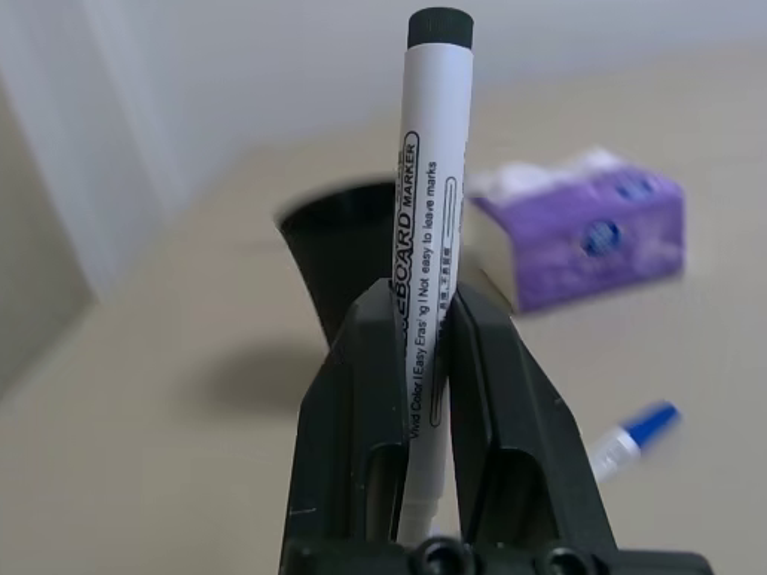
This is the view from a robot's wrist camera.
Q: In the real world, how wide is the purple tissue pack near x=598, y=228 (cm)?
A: 8.3 centimetres
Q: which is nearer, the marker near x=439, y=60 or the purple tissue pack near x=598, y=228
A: the marker
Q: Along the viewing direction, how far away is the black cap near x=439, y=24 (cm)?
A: 10.6 centimetres
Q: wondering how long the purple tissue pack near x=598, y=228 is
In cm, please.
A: 14.3 centimetres
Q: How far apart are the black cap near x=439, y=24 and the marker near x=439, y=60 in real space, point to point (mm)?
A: 6 millimetres
